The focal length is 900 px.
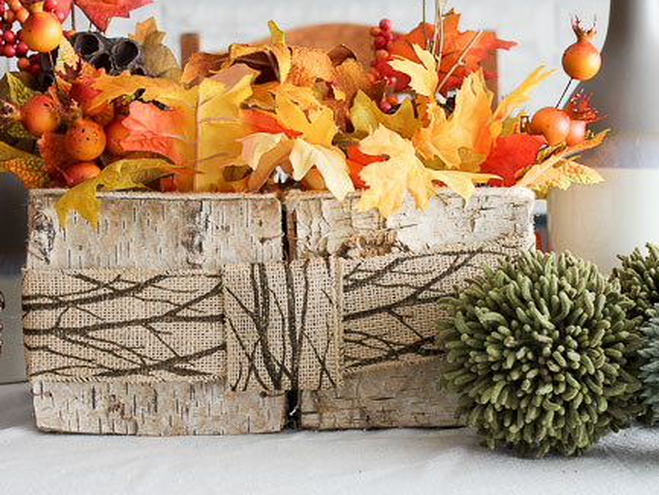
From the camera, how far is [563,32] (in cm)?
191

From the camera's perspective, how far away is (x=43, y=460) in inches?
18.9

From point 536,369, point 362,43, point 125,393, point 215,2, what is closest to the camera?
point 536,369

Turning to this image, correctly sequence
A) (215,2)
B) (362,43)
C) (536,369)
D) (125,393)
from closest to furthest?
(536,369), (125,393), (362,43), (215,2)

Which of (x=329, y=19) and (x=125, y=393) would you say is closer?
(x=125, y=393)

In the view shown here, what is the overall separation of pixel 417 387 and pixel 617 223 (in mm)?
174

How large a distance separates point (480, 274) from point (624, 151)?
0.47ft

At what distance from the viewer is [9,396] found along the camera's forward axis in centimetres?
63

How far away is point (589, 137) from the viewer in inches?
23.3

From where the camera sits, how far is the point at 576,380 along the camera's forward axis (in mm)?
459

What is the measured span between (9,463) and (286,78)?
267 millimetres

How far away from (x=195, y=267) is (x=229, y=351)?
54 mm

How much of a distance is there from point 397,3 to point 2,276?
4.59ft

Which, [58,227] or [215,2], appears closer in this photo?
[58,227]

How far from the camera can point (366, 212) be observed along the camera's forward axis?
53 centimetres

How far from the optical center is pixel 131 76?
50 centimetres

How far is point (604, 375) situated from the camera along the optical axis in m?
0.47

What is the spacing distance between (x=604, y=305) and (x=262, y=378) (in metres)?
0.20

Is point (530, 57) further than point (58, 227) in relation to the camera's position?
Yes

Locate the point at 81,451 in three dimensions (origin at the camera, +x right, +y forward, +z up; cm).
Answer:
(-14, 50, -11)

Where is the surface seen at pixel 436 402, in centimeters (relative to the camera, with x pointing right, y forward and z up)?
(6, 55, -9)

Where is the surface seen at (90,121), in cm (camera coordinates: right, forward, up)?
(-14, 52, 7)

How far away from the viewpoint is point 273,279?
524 millimetres
